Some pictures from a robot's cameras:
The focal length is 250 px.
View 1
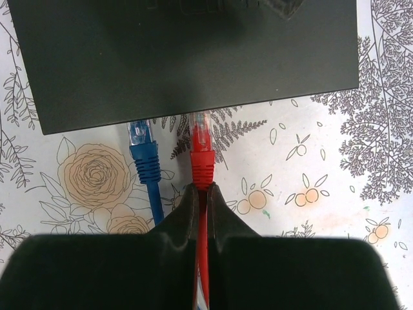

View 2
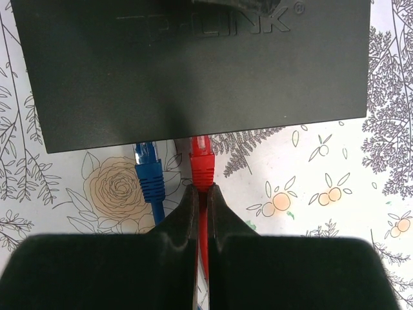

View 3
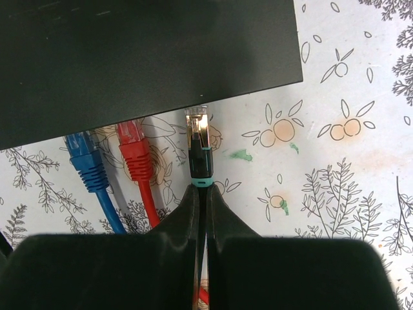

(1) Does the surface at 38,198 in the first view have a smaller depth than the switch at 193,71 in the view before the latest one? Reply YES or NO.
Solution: NO.
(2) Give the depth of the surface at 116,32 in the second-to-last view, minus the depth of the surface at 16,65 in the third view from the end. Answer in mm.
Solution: -26
